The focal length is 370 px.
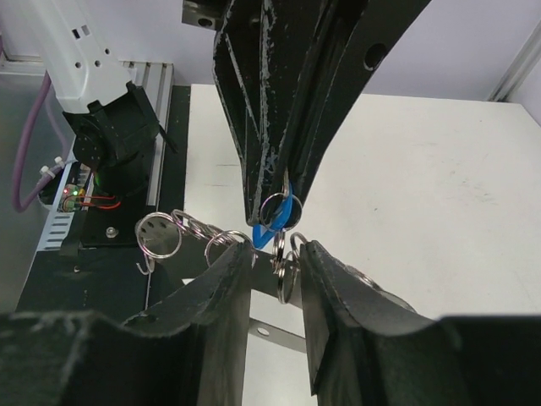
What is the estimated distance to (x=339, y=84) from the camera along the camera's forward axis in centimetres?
12.9

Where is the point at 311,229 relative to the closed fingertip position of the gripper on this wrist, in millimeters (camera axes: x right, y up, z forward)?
(53, -17, 342)

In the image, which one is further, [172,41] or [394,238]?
[172,41]

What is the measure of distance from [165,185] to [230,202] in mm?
96

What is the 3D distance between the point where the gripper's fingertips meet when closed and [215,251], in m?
0.05

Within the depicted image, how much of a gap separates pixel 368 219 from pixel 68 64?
40.3cm

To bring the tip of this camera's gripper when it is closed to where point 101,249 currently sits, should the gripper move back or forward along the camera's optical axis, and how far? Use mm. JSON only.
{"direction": "forward", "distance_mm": 284}

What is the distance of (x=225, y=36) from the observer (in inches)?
6.05

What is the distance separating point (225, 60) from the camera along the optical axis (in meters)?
0.16

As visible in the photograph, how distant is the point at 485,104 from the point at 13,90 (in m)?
0.89

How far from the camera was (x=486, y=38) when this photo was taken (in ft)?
2.32

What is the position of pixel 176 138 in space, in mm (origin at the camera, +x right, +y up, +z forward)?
(-150, 103, 584)

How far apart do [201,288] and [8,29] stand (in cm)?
73.8

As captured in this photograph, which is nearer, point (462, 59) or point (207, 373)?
point (207, 373)

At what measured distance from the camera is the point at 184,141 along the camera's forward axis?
22.74 inches

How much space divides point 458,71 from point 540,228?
38.6 centimetres

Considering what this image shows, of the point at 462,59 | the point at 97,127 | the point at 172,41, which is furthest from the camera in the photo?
the point at 462,59

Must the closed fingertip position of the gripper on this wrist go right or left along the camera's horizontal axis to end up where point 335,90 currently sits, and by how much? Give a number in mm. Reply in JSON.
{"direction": "right", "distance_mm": 21}

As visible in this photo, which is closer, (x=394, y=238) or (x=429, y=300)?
(x=429, y=300)

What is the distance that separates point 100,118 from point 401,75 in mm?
617

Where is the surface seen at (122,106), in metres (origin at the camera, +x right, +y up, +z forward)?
(-0.161, 0.105, 0.400)

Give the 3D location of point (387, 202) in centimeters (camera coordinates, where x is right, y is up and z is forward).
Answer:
(17.5, 0.1, 54.1)

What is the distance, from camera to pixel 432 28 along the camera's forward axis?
2.250 feet

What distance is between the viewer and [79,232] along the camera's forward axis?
0.44 metres

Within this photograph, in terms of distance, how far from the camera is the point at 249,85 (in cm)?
14.9

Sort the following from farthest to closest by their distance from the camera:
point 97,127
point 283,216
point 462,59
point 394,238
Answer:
point 462,59 → point 394,238 → point 97,127 → point 283,216

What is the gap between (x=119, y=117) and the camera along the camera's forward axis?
0.40 meters
